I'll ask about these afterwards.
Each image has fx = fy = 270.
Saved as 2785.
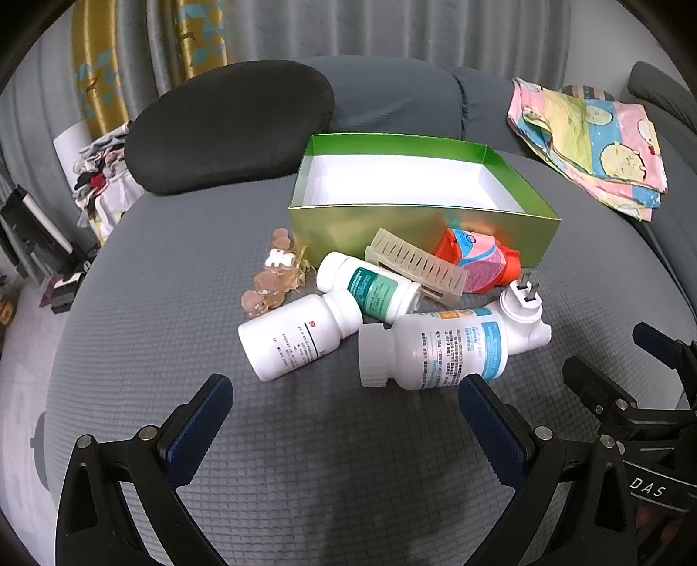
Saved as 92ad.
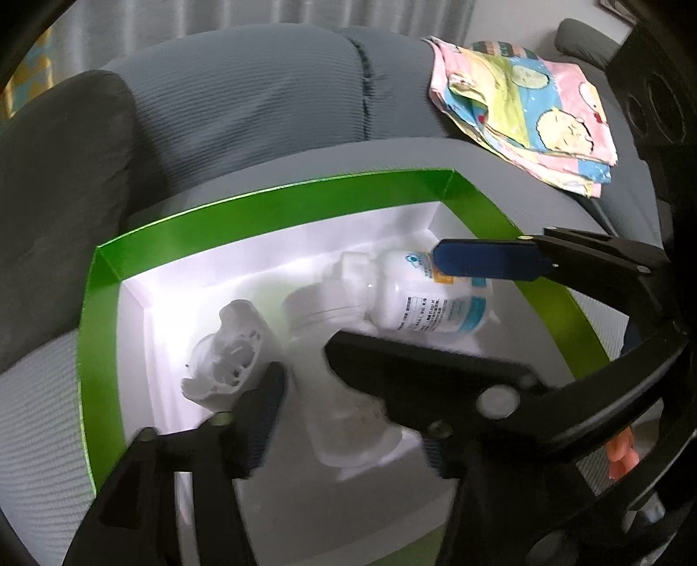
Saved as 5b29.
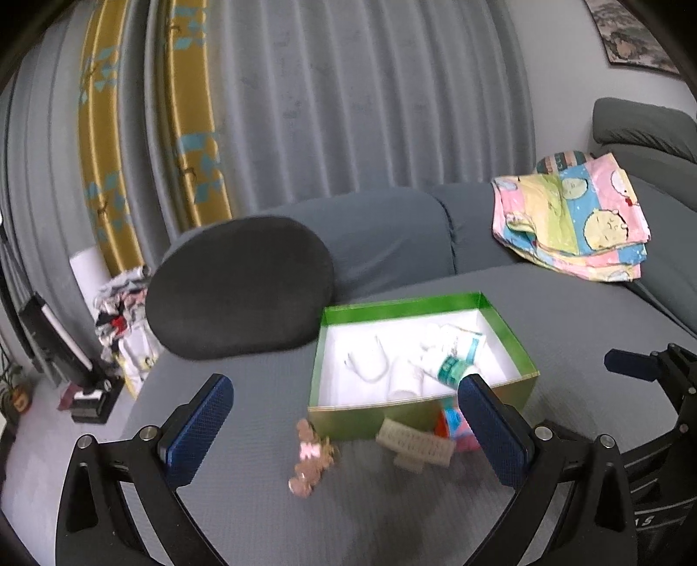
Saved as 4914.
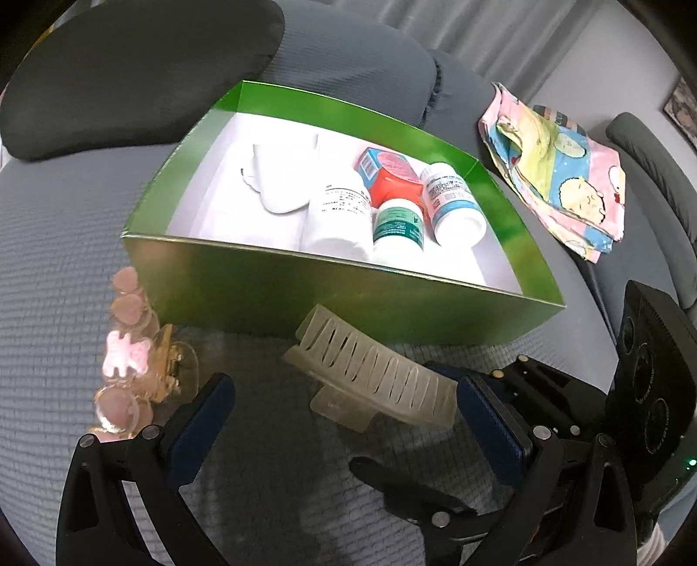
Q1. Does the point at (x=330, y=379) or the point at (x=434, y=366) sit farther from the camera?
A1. the point at (x=434, y=366)

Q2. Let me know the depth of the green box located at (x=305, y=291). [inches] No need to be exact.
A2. Around 4 inches.

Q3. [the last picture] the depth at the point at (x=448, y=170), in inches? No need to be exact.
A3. Depth: 10 inches.

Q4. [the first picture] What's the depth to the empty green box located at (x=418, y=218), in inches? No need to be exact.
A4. Roughly 8 inches.

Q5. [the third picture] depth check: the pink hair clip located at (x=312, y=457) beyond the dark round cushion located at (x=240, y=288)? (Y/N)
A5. N

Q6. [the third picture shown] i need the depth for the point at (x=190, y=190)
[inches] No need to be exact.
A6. It's 32 inches away.

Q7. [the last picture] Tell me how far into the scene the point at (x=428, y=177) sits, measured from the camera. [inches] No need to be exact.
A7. 9 inches or so.

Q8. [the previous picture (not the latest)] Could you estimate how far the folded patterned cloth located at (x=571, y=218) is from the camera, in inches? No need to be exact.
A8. Its depth is about 24 inches.

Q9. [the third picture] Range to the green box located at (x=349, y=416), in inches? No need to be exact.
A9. Approximately 10 inches.

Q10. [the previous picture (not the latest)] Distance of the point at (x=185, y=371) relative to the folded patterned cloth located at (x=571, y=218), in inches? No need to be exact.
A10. Somewhere around 43 inches.

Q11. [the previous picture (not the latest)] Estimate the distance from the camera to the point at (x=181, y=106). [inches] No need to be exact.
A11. It's 26 inches away.

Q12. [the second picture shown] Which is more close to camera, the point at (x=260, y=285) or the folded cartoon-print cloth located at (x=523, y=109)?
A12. Looks like the point at (x=260, y=285).

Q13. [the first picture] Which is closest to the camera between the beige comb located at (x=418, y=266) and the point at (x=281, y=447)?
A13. The point at (x=281, y=447), I think.

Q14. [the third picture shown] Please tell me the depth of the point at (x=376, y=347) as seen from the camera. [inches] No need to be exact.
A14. About 15 inches.

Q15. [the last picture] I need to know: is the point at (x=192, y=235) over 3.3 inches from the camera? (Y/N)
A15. Y

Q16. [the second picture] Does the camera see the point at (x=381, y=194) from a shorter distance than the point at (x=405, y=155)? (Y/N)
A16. Y

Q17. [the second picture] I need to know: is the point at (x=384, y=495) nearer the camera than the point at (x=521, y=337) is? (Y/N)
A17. Y

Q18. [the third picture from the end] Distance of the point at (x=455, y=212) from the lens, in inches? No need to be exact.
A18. It's 8 inches away.

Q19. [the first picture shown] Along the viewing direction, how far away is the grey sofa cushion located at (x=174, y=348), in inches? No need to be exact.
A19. I'd say 8 inches.

